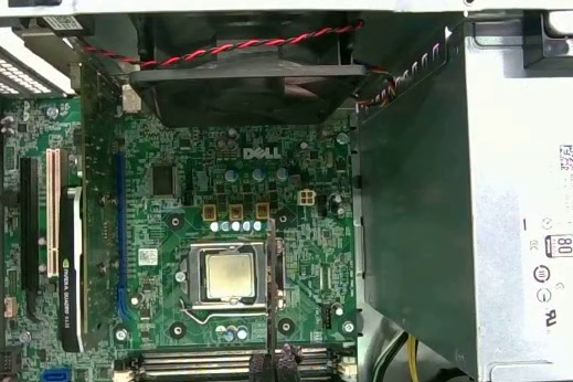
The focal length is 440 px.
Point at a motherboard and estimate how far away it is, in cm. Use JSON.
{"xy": [142, 223], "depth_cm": 30.7}
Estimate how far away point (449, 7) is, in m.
0.16
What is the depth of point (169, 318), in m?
0.30
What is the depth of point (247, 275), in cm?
30.1
